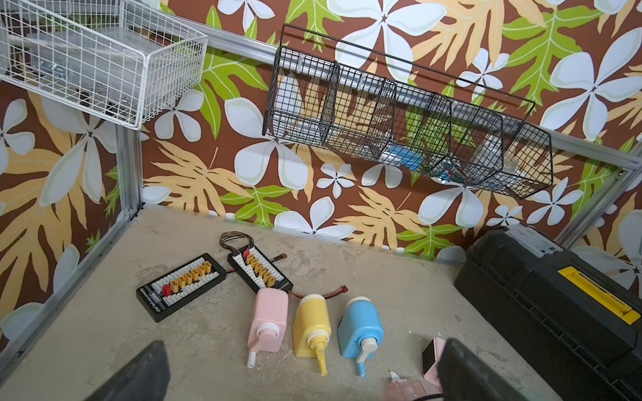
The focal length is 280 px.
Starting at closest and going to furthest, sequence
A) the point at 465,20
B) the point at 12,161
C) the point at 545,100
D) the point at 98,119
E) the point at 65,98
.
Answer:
the point at 65,98, the point at 12,161, the point at 98,119, the point at 465,20, the point at 545,100

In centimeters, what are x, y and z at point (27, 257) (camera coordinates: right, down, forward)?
(-44.7, 8.2, 39.6)

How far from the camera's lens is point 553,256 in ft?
2.067

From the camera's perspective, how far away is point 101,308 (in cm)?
43.4

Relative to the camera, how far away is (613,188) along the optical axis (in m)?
0.764

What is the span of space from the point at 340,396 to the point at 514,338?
43.6 cm

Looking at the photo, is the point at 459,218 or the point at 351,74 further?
the point at 459,218

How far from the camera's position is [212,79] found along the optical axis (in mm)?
567

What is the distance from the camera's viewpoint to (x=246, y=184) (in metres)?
0.699

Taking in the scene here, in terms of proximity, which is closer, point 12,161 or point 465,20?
point 12,161

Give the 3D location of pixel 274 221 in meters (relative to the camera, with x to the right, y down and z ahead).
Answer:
(-0.132, 0.054, 0.761)

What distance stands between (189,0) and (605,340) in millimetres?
934

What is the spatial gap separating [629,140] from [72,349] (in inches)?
47.75

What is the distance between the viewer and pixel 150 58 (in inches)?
11.16

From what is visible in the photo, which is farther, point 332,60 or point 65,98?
point 332,60

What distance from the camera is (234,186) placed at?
2.290 feet

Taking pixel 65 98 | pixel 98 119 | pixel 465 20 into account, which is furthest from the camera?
pixel 465 20

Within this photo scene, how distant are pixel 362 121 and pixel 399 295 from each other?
391 millimetres

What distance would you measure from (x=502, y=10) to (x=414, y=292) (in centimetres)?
58.5

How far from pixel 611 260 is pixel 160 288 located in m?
1.078

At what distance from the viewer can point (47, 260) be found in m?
0.440

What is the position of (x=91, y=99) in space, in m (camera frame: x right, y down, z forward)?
(-0.277, -0.114, 0.316)

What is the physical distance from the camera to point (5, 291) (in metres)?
0.368
